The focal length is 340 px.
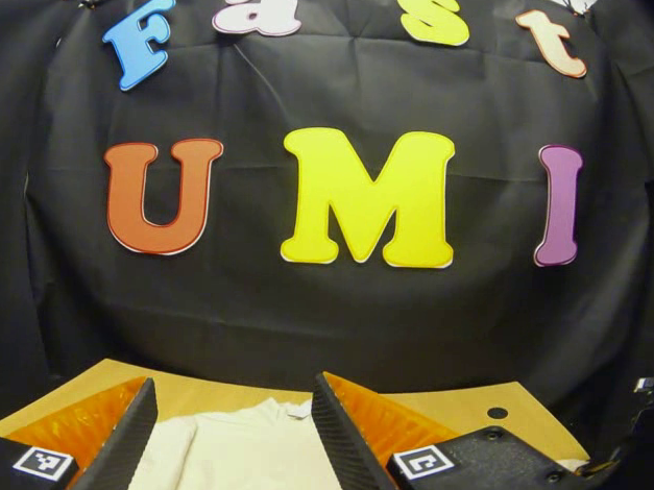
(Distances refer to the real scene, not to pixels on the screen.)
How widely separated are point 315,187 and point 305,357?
0.41 metres

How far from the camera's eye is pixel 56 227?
656 millimetres

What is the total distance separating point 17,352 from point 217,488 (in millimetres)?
773

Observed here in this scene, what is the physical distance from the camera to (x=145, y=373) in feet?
2.23

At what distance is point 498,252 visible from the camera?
669 mm

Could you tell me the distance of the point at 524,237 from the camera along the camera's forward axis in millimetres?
662

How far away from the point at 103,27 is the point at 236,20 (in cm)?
45.8

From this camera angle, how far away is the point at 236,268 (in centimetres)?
68.3

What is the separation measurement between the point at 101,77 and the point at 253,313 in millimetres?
834

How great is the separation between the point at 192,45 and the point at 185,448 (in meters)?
1.01

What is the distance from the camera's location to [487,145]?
26.03 inches

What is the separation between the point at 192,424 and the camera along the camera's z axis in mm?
498

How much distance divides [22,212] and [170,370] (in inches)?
25.49

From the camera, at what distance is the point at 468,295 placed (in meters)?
0.68

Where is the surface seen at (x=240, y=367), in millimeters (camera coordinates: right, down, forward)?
(-185, 321, 698)

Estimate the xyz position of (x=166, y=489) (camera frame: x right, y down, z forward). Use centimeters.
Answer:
(-19.2, 39.8, 30.8)

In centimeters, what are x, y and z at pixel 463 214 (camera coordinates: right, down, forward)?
(29.1, -7.0, 66.1)

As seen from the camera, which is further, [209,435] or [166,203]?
[166,203]

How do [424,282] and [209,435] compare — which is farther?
[424,282]

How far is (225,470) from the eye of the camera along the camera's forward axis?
15.41 inches
